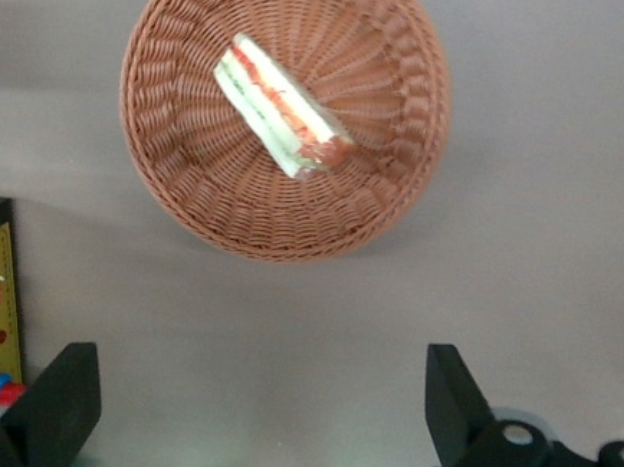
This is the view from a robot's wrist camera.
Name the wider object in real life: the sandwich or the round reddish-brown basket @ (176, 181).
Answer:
The round reddish-brown basket.
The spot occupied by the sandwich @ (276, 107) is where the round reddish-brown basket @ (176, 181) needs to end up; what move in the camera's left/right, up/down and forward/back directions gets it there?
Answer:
Right by 4.0 inches, up by 2.4 inches, back by 3.3 inches.
